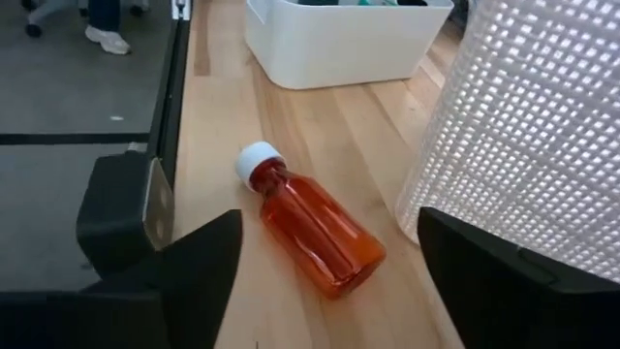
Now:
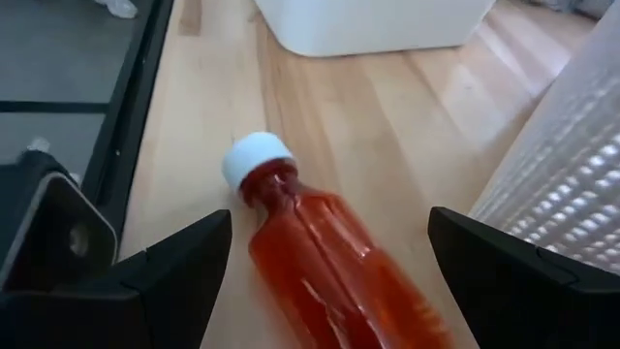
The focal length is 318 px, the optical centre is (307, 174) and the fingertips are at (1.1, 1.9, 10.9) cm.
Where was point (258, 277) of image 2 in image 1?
[265, 232]
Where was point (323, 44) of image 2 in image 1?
[303, 79]
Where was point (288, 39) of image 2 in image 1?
[276, 77]
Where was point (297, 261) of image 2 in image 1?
[290, 217]
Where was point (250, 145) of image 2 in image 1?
[253, 151]
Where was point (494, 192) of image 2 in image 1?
[411, 177]
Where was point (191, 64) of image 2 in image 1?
[205, 97]
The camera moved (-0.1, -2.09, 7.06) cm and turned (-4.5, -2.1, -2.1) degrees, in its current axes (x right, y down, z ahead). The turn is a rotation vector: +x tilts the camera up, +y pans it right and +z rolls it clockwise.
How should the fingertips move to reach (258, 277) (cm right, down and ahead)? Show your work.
In image 1: (265, 232)
Lens distortion: small
Without the rotation = (265, 232) rotated by (4.5, 2.1, 2.1) degrees = (276, 205)
Disparity in y = 205 - 277 = -72 px
Pixels from centre = 205 - 174 = 31 px
Depth = (focal length * move down - pixels from centre * move ahead) / disparity = (318 * (-2.09) - 31 * 7.06) / (-72) = (-664.62 - 218.86) / (-72) = -883.48 / (-72) = 12.3 cm
Right of the camera = (x - centre x) * depth / focal length = (258 - 307) * 12.3 / 318 = -1.9 cm
Down from the camera = (y - centre y) * depth / focal length = (277 - 174) * 12.3 / 318 = 4.0 cm
Offset = (right, down, depth) - fingertips = (-1.9, 4.0, 12.3) - (1.1, 1.9, 10.9) = (-3.0, 2.1, 1.4) cm
Between the fingers? no
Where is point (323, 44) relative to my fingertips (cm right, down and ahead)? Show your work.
In image 1: (303, 79)
Lens distortion: small
Without the rotation = (303, 79) rotated by (4.5, 2.1, 2.1) degrees = (319, 51)
Disparity in y = 51 - 44 = 7 px, too small to triangulate
Depth by eye: about 22.0 cm
Right of the camera = (x - centre x) * depth / focal length = (323 - 307) * 22.0 / 318 = 1.1 cm
Down from the camera = (y - centre y) * depth / focal length = (44 - 174) * 22.0 / 318 = -9.0 cm
Offset = (right, down, depth) - fingertips = (1.1, -9.0, 22.0) - (1.1, 1.9, 10.9) = (0.0, -10.9, 11.1) cm
Between the fingers? no
